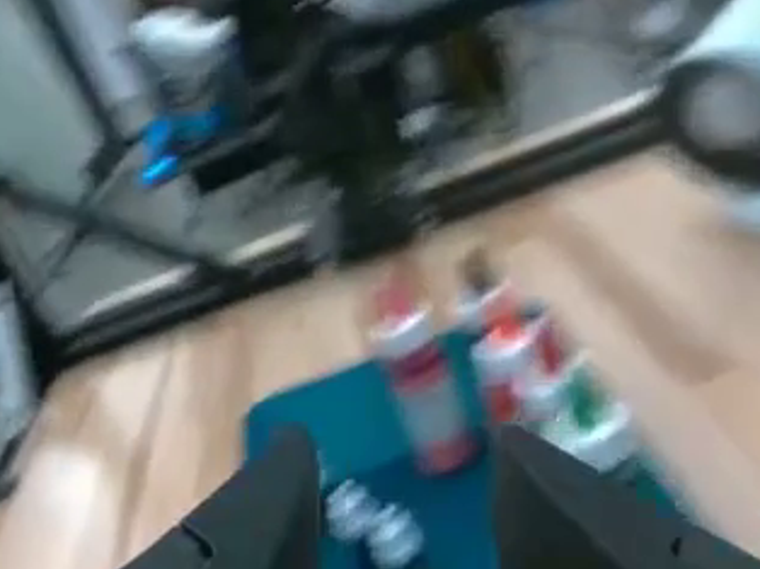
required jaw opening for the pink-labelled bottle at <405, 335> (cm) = 3.3
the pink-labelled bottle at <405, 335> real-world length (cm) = 11.4
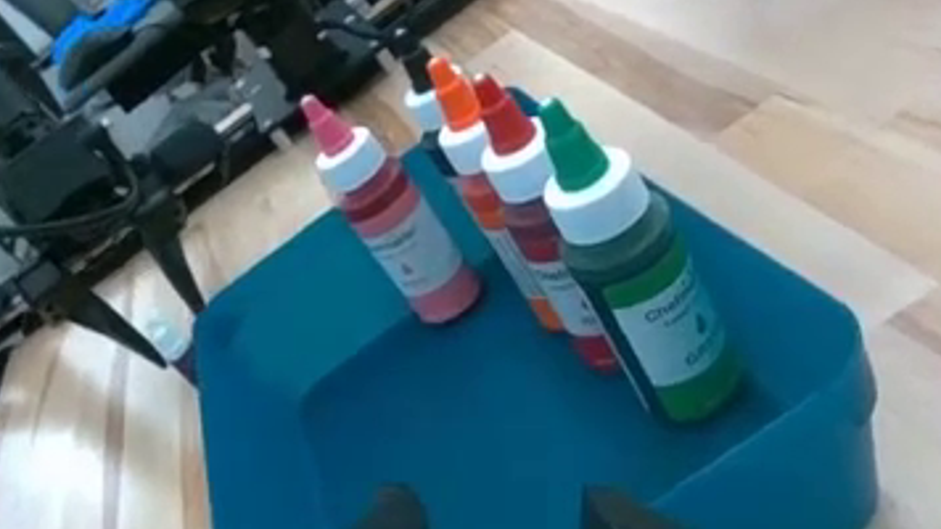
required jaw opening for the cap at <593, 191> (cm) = 2.3
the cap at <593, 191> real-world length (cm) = 4.1
